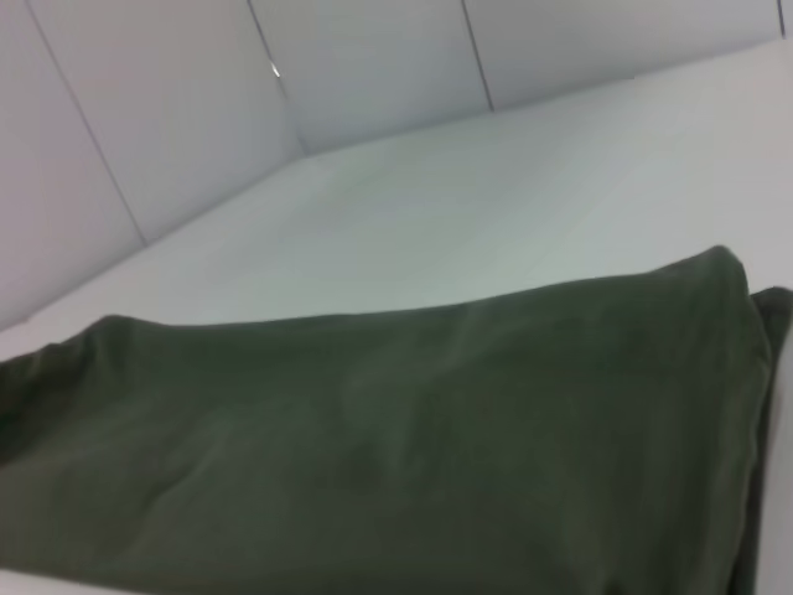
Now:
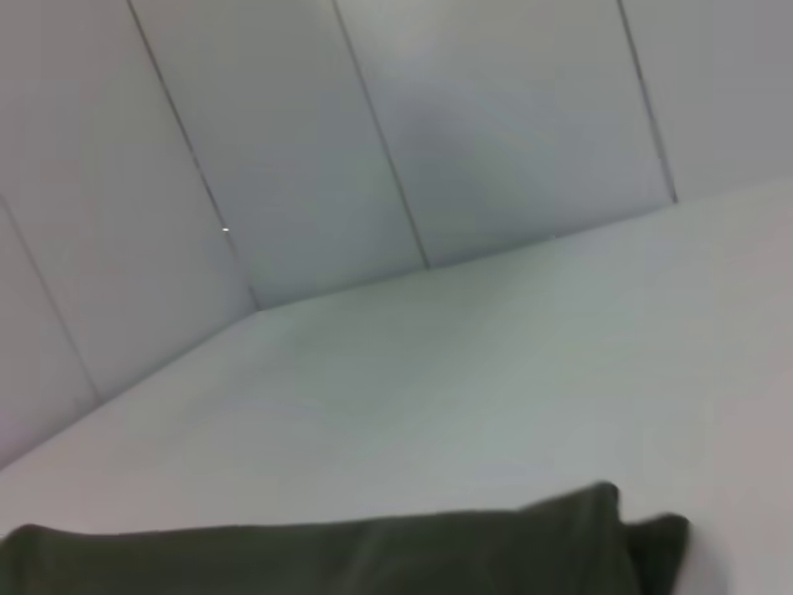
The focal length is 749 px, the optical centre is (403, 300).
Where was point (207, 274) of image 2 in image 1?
[253, 114]
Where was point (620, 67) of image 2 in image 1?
out of view
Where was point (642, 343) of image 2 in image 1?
[750, 190]
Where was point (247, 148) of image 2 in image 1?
out of view
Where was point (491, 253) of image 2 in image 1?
[564, 95]
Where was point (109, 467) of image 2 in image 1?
[154, 309]
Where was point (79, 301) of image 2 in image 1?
[120, 137]
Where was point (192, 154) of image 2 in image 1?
out of view
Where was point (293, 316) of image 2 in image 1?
[343, 162]
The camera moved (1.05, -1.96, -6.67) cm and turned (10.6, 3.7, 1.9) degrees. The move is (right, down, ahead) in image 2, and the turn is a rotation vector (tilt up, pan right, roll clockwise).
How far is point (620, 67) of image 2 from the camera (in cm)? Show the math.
Same point in image 1: out of view, so can't triangulate
Estimated depth: about 99.3 cm
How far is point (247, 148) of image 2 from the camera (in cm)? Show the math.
Same point in image 1: out of view, so can't triangulate
Estimated depth: about 128.7 cm
